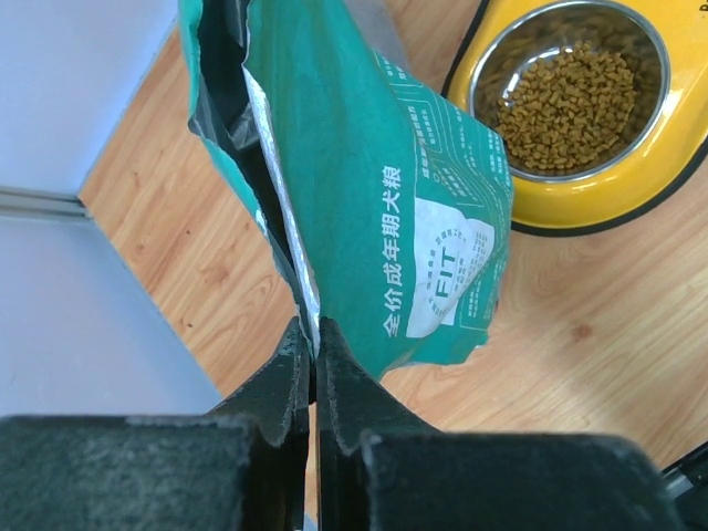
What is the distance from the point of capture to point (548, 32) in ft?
1.29

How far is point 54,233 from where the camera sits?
2.145ft

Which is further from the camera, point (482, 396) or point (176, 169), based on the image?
point (176, 169)

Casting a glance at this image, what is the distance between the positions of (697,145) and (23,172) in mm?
755

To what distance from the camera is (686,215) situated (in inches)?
15.16

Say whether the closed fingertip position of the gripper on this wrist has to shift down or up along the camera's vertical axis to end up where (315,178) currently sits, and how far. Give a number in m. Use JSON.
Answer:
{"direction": "up", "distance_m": 0.046}

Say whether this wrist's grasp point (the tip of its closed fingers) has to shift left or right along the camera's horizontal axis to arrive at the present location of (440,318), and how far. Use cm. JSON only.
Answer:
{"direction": "right", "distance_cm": 4.7}

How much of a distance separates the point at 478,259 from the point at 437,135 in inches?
2.65

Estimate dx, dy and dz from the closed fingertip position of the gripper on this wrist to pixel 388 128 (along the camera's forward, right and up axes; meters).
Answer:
(0.026, 0.025, 0.068)

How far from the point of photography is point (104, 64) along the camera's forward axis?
0.60m

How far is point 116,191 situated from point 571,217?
57.2 centimetres

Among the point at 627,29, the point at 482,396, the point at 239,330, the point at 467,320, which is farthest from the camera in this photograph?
the point at 239,330

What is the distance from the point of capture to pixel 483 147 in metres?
0.27

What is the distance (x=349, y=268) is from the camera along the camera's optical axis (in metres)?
0.16

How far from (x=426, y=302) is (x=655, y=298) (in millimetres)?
297

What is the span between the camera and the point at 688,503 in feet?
1.25

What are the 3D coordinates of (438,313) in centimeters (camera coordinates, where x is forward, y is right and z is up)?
(19.4, 3.3, -1.9)

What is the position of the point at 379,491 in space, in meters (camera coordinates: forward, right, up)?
(0.032, 0.002, -0.015)

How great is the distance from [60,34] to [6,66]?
0.07m

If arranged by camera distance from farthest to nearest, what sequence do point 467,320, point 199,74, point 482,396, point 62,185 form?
1. point 62,185
2. point 482,396
3. point 467,320
4. point 199,74

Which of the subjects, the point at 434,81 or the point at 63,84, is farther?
the point at 63,84

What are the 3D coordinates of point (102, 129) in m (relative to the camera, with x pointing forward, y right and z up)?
(0.660, -0.362, 0.195)

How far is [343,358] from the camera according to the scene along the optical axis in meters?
0.11

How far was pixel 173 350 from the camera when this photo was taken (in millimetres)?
626

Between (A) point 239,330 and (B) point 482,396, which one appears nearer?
(B) point 482,396

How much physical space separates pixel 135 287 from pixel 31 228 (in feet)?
0.53

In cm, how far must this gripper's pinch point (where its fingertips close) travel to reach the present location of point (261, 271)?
41.1
